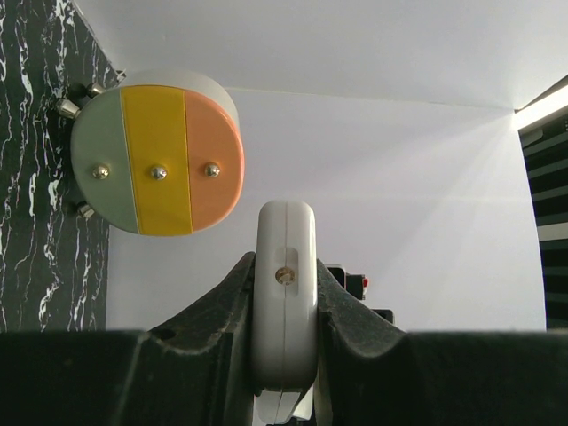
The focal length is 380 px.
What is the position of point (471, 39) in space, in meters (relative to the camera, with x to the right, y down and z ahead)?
(0.359, -0.332, 0.724)

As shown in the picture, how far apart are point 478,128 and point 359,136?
30.9 centimetres

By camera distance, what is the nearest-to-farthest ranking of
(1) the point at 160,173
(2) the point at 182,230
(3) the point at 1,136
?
1. (3) the point at 1,136
2. (1) the point at 160,173
3. (2) the point at 182,230

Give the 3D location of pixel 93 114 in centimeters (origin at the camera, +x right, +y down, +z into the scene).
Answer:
(-24.9, -12.8, 50.4)

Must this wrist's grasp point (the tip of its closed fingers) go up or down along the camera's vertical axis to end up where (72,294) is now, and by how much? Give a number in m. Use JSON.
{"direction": "down", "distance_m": 0.102}

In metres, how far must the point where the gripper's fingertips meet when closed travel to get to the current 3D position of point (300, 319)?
0.050

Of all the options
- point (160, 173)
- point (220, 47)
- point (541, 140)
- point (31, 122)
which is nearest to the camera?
point (31, 122)

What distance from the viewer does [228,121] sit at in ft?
1.752

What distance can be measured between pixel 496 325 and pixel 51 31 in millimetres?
983

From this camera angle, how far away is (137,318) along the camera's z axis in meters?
0.792

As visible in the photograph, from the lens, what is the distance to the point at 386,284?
2.777 ft

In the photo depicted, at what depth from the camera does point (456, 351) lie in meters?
0.033

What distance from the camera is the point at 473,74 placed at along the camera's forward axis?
2.741 ft

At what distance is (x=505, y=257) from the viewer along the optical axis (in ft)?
2.865

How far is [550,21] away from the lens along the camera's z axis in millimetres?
680

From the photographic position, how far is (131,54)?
2.501 feet

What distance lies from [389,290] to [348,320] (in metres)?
0.805

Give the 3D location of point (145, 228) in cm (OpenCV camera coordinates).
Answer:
(-21.2, 2.4, 58.9)

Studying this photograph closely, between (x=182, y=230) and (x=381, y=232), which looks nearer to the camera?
(x=182, y=230)

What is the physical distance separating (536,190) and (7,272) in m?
2.745

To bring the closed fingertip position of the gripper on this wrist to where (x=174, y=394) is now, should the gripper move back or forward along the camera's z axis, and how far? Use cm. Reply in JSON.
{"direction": "back", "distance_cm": 10.2}

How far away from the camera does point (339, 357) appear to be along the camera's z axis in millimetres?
62

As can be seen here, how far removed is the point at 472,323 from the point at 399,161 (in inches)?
15.84

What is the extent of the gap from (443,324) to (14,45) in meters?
0.882

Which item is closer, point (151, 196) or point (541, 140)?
point (151, 196)

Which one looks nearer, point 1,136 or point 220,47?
point 1,136

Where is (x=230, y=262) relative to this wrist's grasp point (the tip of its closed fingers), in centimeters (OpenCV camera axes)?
(-11.6, 8.7, 68.4)
